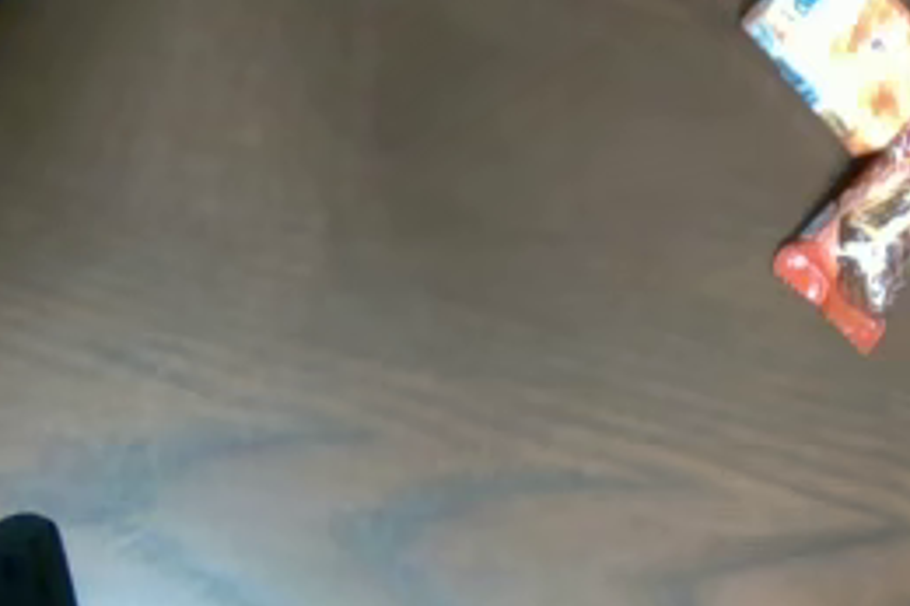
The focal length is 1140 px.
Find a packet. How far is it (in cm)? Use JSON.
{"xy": [841, 40], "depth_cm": 45.8}
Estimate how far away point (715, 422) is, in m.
0.44
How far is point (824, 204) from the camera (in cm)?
46.2
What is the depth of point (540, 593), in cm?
40.8
